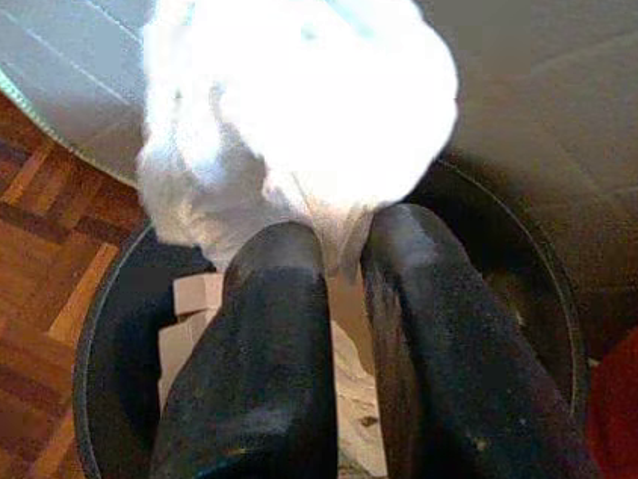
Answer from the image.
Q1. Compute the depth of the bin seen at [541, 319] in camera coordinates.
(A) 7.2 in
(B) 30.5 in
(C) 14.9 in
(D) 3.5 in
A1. (C)

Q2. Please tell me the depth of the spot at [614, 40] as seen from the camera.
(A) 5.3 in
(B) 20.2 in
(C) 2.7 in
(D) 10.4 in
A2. (D)

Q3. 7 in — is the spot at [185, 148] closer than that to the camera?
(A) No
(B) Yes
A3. (B)

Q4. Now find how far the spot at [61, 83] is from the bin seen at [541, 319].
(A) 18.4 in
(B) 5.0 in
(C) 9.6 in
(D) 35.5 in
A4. (A)

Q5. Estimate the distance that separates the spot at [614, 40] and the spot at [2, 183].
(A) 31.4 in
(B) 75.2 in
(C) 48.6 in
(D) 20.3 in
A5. (A)

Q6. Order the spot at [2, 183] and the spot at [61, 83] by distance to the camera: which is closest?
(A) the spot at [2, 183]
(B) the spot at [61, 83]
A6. (B)

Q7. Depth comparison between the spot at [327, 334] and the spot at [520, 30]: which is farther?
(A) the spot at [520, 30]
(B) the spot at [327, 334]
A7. (A)

